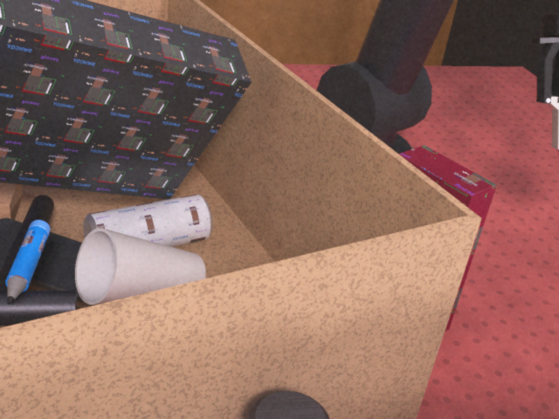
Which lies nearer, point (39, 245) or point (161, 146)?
point (39, 245)

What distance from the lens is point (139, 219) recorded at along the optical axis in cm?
75.3

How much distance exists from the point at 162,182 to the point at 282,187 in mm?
132

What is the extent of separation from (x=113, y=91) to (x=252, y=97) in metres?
0.185

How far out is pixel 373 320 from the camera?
0.514 metres

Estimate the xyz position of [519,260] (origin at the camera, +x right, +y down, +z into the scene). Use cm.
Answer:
(29.4, 6.3, 86.7)

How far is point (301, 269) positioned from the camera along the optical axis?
44.4cm

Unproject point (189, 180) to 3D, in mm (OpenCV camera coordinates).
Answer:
(-118, -38, 929)

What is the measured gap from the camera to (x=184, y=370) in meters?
0.441

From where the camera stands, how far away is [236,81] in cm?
67.5

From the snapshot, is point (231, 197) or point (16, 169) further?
point (231, 197)

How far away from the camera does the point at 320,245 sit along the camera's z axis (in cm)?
70.6

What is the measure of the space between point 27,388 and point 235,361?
0.435 feet

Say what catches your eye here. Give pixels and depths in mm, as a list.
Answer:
- can (158,221): 761 mm
- marker (26,259): 548 mm

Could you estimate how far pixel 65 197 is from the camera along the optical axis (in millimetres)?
860

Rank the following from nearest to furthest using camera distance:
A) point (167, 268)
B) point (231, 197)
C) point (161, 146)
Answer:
point (167, 268) → point (161, 146) → point (231, 197)

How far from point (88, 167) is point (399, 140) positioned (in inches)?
19.32

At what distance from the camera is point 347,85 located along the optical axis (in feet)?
3.032
